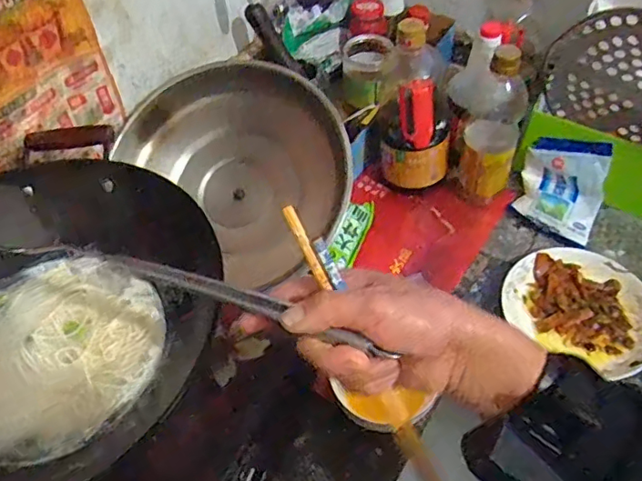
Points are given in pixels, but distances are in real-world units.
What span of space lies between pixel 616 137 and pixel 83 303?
0.75 meters

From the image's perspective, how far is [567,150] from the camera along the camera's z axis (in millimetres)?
788

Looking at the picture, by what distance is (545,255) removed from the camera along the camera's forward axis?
2.459 feet

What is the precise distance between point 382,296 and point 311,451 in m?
0.35

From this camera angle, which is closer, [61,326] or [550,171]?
[61,326]

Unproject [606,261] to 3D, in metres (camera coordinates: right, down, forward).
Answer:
(0.381, 0.028, 0.737)

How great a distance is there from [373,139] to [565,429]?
1.861ft

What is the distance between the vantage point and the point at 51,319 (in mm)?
574

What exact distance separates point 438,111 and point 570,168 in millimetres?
207

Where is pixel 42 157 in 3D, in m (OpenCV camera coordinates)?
(-0.343, -0.102, 0.677)

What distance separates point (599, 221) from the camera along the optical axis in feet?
2.66

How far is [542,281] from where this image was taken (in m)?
0.73

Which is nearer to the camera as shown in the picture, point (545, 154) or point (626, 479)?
point (626, 479)

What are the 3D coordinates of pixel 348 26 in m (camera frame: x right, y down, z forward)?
(0.049, -0.381, 0.968)

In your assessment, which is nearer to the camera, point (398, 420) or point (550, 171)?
point (398, 420)

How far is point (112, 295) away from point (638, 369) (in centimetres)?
59.9

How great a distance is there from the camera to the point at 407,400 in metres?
0.36

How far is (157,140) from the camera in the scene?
782 millimetres

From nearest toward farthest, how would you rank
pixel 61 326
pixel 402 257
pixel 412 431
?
pixel 412 431
pixel 61 326
pixel 402 257

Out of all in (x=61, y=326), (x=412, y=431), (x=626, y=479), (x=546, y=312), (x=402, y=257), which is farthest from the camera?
(x=402, y=257)

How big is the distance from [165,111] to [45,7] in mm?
210

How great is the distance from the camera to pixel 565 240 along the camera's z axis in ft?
2.56

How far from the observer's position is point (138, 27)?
0.73 m
